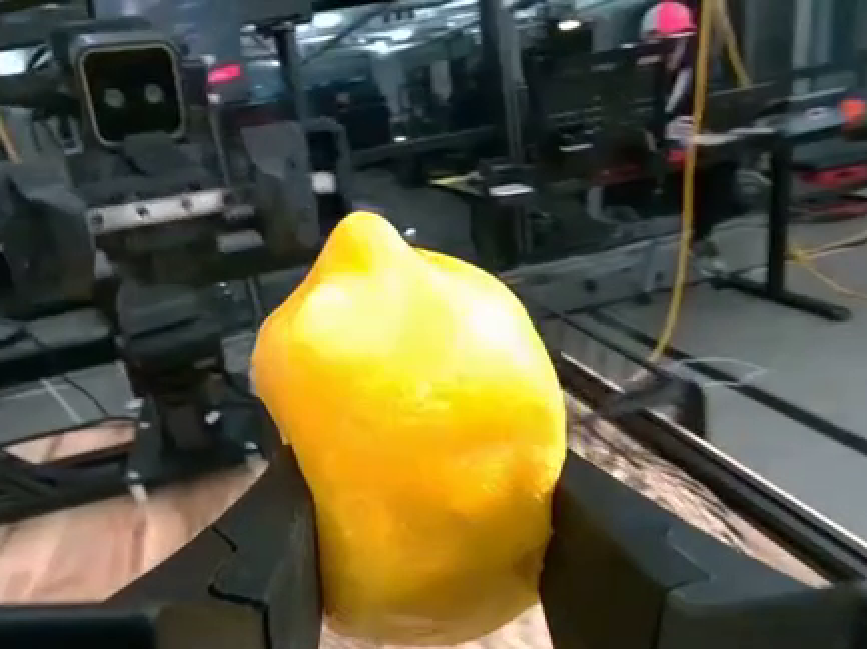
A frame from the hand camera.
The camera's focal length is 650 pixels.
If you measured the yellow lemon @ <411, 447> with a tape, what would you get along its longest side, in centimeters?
6.5 cm
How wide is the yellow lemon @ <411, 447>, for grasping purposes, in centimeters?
3.8 cm
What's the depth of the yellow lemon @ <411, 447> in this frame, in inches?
3.4 in
